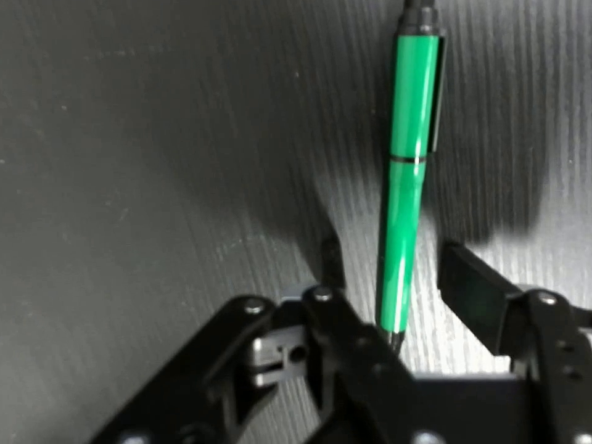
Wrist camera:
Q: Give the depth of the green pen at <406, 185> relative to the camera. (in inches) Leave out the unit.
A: 5.6
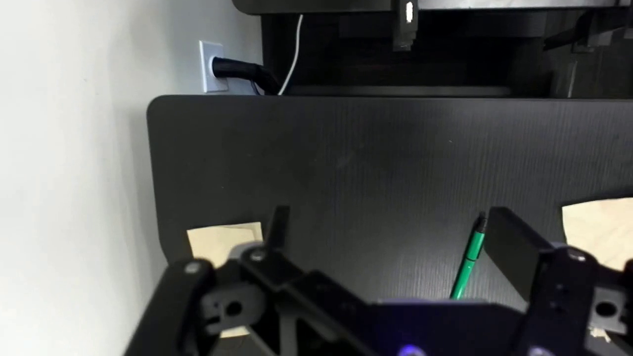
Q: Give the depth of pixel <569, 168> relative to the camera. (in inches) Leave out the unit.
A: 15.6
